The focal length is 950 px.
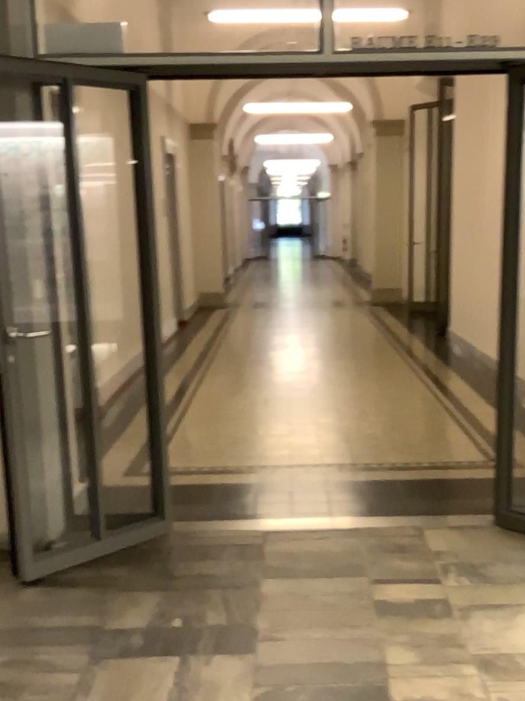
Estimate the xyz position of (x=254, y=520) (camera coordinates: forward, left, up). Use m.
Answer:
(4.57, 0.04, -0.82)

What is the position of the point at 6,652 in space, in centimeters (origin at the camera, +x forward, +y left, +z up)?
(331, 90, -106)

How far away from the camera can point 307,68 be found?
14.3 feet

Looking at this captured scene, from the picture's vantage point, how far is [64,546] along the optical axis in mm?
4219

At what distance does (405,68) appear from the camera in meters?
4.33

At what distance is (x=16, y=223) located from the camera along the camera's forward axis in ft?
13.1

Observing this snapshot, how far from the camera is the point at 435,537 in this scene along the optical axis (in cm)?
430

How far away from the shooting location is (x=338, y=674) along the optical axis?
3.06 m

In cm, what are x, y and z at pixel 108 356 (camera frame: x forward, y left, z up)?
(476, 76, -3)

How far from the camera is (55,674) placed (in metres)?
3.13

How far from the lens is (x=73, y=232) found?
4100mm

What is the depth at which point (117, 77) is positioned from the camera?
4.17 m
